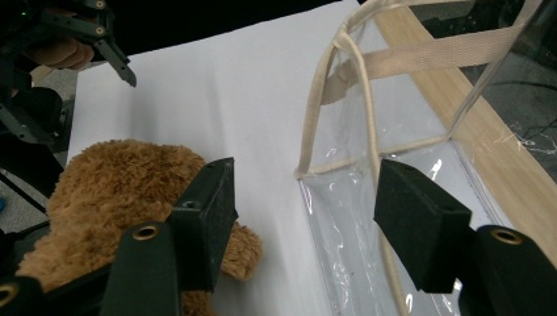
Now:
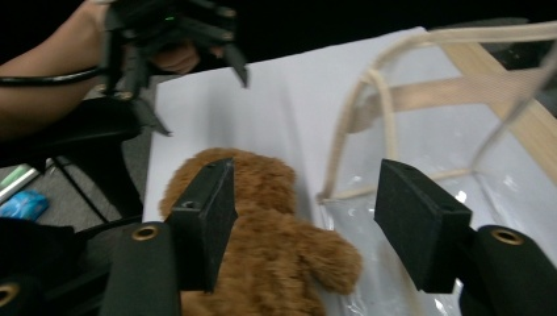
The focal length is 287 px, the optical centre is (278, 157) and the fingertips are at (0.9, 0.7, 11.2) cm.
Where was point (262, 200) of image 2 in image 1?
[148, 193]
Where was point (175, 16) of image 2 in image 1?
[28, 11]
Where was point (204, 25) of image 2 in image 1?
[70, 20]
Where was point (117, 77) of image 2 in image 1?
out of view
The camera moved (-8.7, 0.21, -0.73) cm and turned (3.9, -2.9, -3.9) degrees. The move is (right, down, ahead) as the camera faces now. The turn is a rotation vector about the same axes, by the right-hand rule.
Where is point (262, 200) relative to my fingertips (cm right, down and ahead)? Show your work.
Match in image 1: (148, 193)
Lens distortion: small
With the camera's turn undone = (148, 193) rotated by (-3.9, 2.9, 3.9) degrees = (161, 204)
Shift in x = 161 - 262 = -101 px
Pixels from centre = 161 - 278 = -117 px
Depth = (focal length × move right - pixels from centre × move ahead) / shift = (287 × (-8.7) - (-117) × (-0.73)) / (-101) = (-2496.9 - 85.41) / (-101) = -2582.31 / (-101) = 25.6 cm
Right of the camera = (x - centre x) × depth / focal length = (262 - 278) × 25.6 / 287 = -1.4 cm
Down from the camera = (y - centre y) × depth / focal length = (200 - 157) × 25.6 / 287 = 3.8 cm
From the fingertips = (right, down, depth) - fingertips = (-1.4, 3.8, 25.6) - (0.9, 0.7, 11.2) = (-2.3, 3.1, 14.4) cm
Between the fingers? no
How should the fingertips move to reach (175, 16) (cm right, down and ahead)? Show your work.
Match in image 1: (28, 11)
Lens distortion: small
With the camera's turn undone = (28, 11) rotated by (-3.9, 2.9, 3.9) degrees = (69, 25)
Shift in x = 69 - 175 = -106 px
Pixels from centre = 69 - 278 = -209 px
Depth = (focal length × move right - pixels from centre × move ahead) / shift = (287 × (-8.7) - (-209) × (-0.73)) / (-106) = (-2496.9 - 152.57) / (-106) = -2649.47 / (-106) = 25.0 cm
Right of the camera ≈ -9.1 cm
Down from the camera ≈ -12.4 cm
From the fingertips = (right, down, depth) - fingertips = (-9.1, -12.4, 25.0) - (0.9, 0.7, 11.2) = (-10.0, -13.1, 13.8) cm
Between the fingers? no
